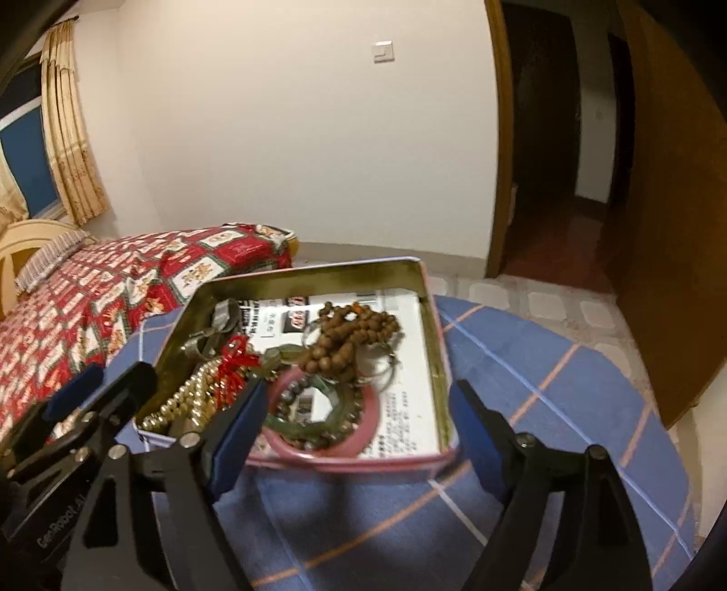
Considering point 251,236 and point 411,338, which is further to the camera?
point 251,236

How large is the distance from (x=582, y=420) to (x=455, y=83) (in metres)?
1.147

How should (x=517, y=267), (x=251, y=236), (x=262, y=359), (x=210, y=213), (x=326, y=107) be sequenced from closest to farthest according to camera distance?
(x=262, y=359), (x=251, y=236), (x=326, y=107), (x=517, y=267), (x=210, y=213)

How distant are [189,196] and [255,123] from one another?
31.00 inches

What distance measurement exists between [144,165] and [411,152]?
197.5 cm

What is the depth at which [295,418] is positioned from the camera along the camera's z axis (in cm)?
17.1

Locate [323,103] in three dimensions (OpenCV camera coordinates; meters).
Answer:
(-0.136, -0.899, 0.964)

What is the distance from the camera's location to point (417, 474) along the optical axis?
0.454 feet

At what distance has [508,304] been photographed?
43.33 inches

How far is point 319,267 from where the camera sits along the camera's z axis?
0.217 meters

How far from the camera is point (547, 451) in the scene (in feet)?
0.204

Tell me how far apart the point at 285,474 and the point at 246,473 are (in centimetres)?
2.7

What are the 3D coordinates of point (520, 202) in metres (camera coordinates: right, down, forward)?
(1.406, -0.914, 1.943)

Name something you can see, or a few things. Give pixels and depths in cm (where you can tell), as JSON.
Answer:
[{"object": "open wooden door", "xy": [672, 227]}, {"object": "blue cloth", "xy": [545, 390], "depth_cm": 15.3}, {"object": "red knot charm", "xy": [234, 363], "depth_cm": 16.5}, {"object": "green beaded bracelet", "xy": [313, 427]}, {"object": "red patterned cover", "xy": [136, 281], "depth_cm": 36.3}, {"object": "open pink metal tin", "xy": [438, 359]}]

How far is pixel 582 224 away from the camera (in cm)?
168.6

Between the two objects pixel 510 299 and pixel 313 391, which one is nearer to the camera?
pixel 313 391

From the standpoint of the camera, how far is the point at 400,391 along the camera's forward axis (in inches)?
6.98

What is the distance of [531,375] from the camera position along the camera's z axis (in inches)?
6.50
